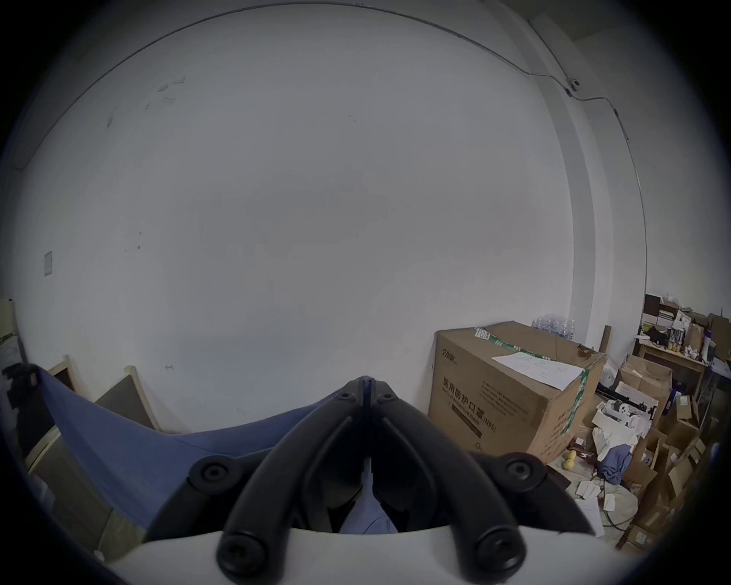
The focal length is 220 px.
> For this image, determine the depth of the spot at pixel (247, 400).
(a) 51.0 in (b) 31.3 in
(b) 31.3 in
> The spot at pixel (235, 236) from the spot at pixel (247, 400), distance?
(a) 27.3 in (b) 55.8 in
(a) 27.3 in
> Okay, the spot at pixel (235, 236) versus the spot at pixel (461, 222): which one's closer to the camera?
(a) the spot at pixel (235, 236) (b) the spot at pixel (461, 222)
(a) the spot at pixel (235, 236)
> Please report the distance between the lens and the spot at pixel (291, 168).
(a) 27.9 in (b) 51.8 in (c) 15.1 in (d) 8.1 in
(a) 27.9 in
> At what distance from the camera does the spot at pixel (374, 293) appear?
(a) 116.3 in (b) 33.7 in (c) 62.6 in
(b) 33.7 in
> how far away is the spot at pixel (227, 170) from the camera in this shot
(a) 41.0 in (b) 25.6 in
(b) 25.6 in
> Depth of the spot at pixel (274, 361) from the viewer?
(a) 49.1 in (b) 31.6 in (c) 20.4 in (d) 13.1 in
(b) 31.6 in
